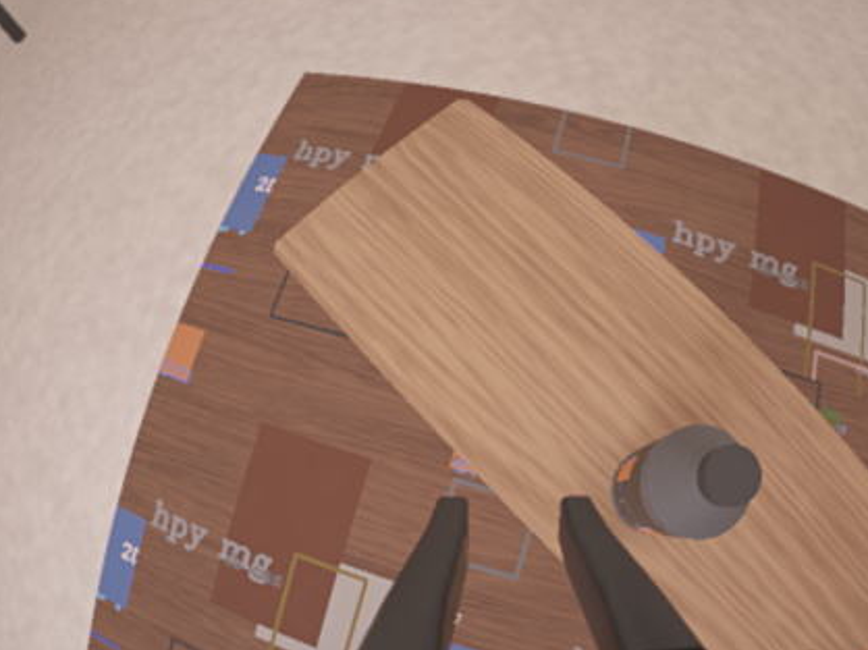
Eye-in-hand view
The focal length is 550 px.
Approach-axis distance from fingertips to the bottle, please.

Around 9.0cm to go.

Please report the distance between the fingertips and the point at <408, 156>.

38.9cm, roughly.

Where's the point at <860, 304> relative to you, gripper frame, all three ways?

Estimate: 32.9cm right, 3.9cm up and 26.8cm forward.

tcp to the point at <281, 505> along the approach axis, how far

Close to 20.5cm.

